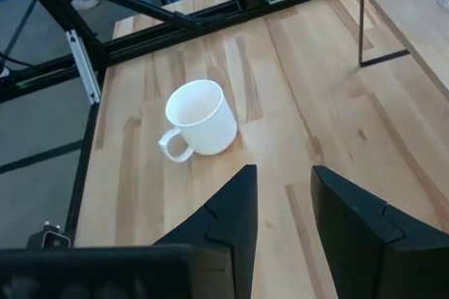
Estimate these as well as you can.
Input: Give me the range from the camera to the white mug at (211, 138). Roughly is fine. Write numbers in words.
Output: forty-five centimetres
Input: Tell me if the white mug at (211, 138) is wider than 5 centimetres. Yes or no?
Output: yes
